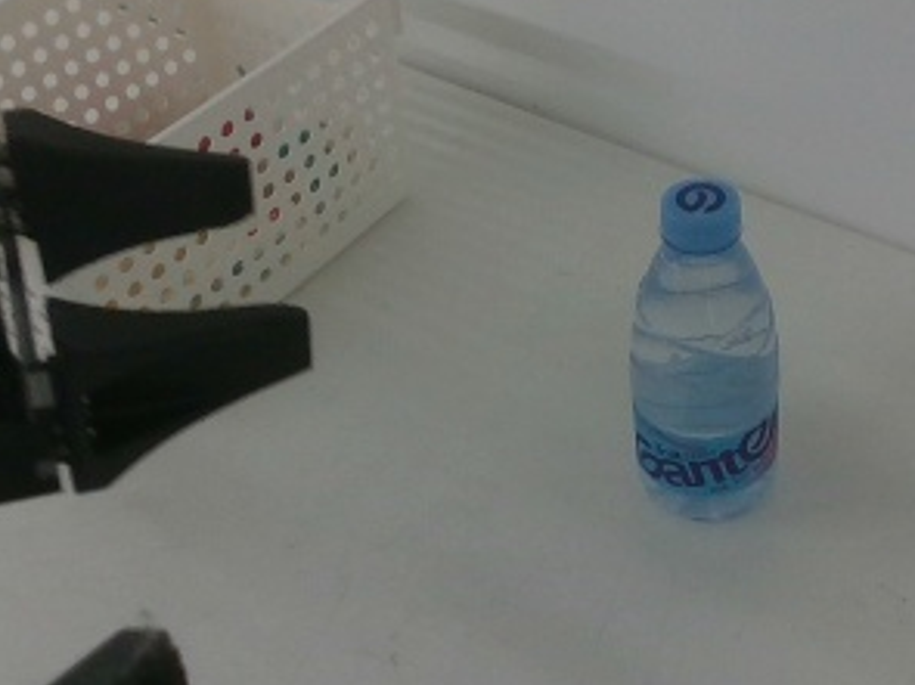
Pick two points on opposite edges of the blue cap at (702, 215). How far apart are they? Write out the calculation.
Actual size ≈ 2.9 cm
Edges: (662, 215), (739, 215)
Size in pixels = 739 − 662 = 77 px
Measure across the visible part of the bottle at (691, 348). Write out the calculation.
Actual size ≈ 5.9 cm
Edges: (631, 348), (776, 348)
Size in pixels = 776 − 631 = 145 px
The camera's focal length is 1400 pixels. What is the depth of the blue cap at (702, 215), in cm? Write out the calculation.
Distance from the camera = focal length × actual size / size in pixels = 1400 × 2.9 / 77 = 52.7 cm
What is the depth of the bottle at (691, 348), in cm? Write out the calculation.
Distance from the camera = focal length × actual size / size in pixels = 1400 × 5.9 / 145 = 57.0 cm
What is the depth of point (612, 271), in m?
0.752
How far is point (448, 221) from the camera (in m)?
0.792
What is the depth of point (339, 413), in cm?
69.5
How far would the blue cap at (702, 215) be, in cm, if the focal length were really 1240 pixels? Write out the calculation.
Distance from the camera = focal length × actual size / size in pixels = 1240 × 2.9 / 77 = 46.7 cm
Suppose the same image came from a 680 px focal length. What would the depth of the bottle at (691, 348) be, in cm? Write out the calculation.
Distance from the camera = focal length × actual size / size in pixels = 680 × 5.9 / 145 = 27.7 cm
